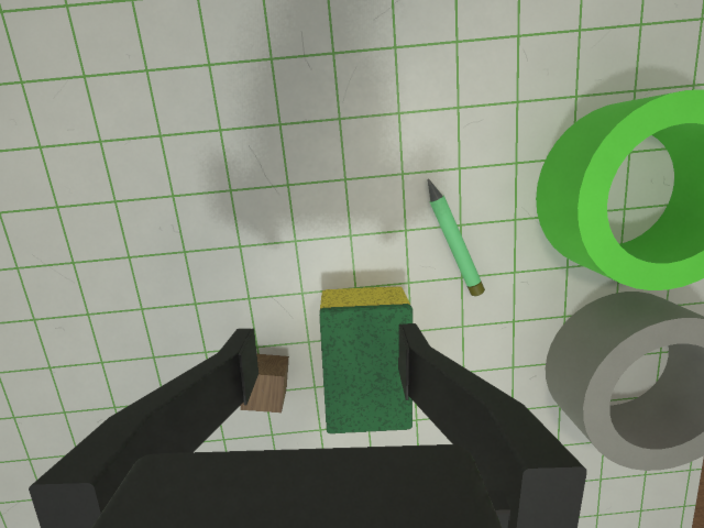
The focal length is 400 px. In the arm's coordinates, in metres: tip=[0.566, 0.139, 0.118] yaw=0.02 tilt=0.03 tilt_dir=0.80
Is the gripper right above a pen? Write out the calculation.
Pen: at (454, 240)
Where the gripper would land: (331, 277)
Offset right in the picture ≈ 0.081 m
Offset up in the picture ≈ 0.025 m
Picture right, in the arm's axes = (cos(yaw), sin(yaw)) = (cos(0.02), sin(0.02)) = (1.000, 0.020)
Picture up, in the arm's axes = (-sin(yaw), cos(yaw)) = (-0.020, 1.000)
Move = offset right × picture right + offset up × picture up = 0.081 × (1.000, 0.020) + 0.025 × (-0.020, 1.000) = (0.081, 0.027) m
Target = tip + move = (0.566, 0.139) + (0.081, 0.027) = (0.647, 0.166) m
Length of the move = √(0.081² + 0.027²) = 0.085 m
Lined up (within 0.02 m)? 0.085 ≥ 0.02, so no
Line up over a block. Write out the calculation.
Block: at (268, 384)
Where the gripper would land: (331, 277)
Offset right in the picture ≈ -0.043 m
Offset up in the picture ≈ -0.064 m
Picture right, in the arm's axes = (cos(yaw), sin(yaw)) = (cos(0.02), sin(0.02)) = (1.000, 0.020)
Picture up, in the arm's axes = (-sin(yaw), cos(yaw)) = (-0.020, 1.000)
Move = offset right × picture right + offset up × picture up = -0.043 × (1.000, 0.020) + (-0.064) × (-0.020, 1.000) = (-0.042, -0.065) m
Target = tip + move = (0.566, 0.139) + (-0.042, -0.065) = (0.524, 0.074) m
Length of the move = √((-0.042)² + (-0.065)²) = 0.077 m
Lined up before the move (within 0.02 m)? 0.077 ≥ 0.02, so no
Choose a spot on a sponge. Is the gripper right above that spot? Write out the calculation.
Sponge: at (363, 359)
Where the gripper would land: (331, 277)
Offset right in the picture ≈ 0.018 m
Offset up in the picture ≈ -0.041 m
Picture right, in the arm's axes = (cos(yaw), sin(yaw)) = (cos(0.02), sin(0.02)) = (1.000, 0.020)
Picture up, in the arm's axes = (-sin(yaw), cos(yaw)) = (-0.020, 1.000)
Move = offset right × picture right + offset up × picture up = 0.018 × (1.000, 0.020) + (-0.041) × (-0.020, 1.000) = (0.019, -0.041) m
Target = tip + move = (0.566, 0.139) + (0.019, -0.041) = (0.585, 0.098) m
Length of the move = √(0.019² + (-0.041)²) = 0.045 m
Lined up (within 0.02 m)? 0.045 ≥ 0.02, so no
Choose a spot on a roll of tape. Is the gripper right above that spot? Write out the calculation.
Roll of tape: at (592, 173)
Where the gripper would land: (331, 277)
Offset right in the picture ≈ 0.142 m
Offset up in the picture ≈ 0.067 m
Picture right, in the arm's axes = (cos(yaw), sin(yaw)) = (cos(0.02), sin(0.02)) = (1.000, 0.020)
Picture up, in the arm's axes = (-sin(yaw), cos(yaw)) = (-0.020, 1.000)
Move = offset right × picture right + offset up × picture up = 0.142 × (1.000, 0.020) + 0.067 × (-0.020, 1.000) = (0.141, 0.070) m
Target = tip + move = (0.566, 0.139) + (0.141, 0.070) = (0.707, 0.209) m
Length of the move = √(0.141² + 0.070²) = 0.157 m
Lined up (within 0.02 m)? 0.157 ≥ 0.02, so no
